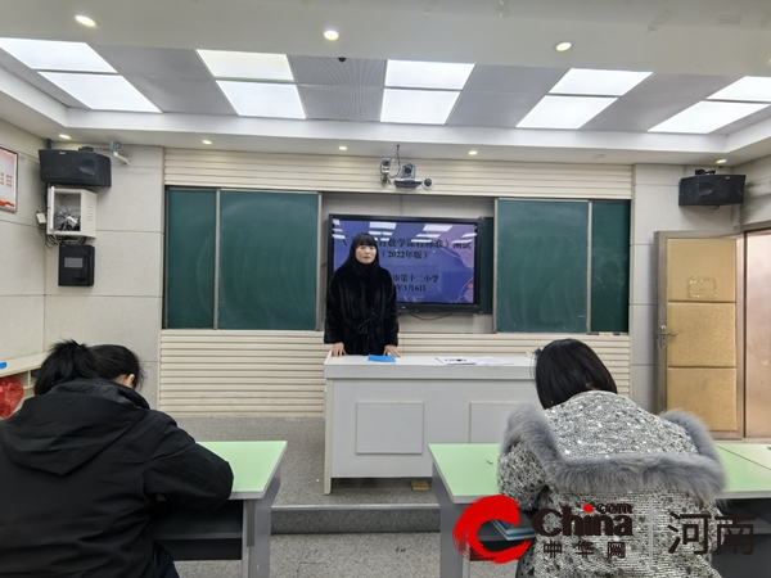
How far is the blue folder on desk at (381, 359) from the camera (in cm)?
267.4
